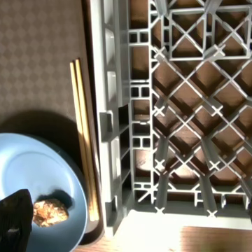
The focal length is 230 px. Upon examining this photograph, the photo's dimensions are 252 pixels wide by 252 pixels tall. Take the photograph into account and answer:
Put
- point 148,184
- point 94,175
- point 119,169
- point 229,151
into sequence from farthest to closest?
point 94,175
point 148,184
point 229,151
point 119,169

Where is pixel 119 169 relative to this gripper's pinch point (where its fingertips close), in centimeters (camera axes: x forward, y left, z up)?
(16.7, 1.4, -1.5)

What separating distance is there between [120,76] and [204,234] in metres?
0.261

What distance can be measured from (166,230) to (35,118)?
25.8 cm

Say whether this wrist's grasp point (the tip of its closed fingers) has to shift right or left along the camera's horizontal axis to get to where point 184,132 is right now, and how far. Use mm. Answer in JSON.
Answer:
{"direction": "right", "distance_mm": 72}

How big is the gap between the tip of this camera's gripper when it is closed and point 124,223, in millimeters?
283

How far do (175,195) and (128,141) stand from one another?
0.344ft

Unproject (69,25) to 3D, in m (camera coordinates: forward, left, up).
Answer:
(0.306, 0.074, 0.133)

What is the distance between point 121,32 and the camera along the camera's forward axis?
257 millimetres

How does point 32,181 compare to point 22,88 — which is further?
point 32,181

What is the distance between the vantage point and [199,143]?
29.4 cm

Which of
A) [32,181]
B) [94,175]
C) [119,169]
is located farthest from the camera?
[32,181]

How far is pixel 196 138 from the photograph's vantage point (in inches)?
11.75

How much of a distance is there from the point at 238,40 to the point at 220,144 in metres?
0.131

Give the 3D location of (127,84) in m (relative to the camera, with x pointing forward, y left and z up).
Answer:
(0.281, -0.002, 0.051)

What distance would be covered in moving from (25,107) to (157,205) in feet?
0.778

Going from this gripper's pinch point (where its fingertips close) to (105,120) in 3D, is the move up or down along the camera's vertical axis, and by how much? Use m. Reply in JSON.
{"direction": "up", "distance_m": 0.040}

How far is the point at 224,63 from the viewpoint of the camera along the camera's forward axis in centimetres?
26.7

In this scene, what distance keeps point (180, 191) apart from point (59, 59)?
24.5cm

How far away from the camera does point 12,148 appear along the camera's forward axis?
34.9cm

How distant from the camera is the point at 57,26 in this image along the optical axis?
0.310 meters

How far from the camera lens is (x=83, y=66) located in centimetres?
30.9

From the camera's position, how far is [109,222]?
0.250 m

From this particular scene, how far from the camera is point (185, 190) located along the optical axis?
30.6 cm

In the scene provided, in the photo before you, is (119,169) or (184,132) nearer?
(119,169)

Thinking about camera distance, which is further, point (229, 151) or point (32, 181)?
point (32, 181)

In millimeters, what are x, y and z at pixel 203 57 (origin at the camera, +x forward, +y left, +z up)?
(261, -92, 80)
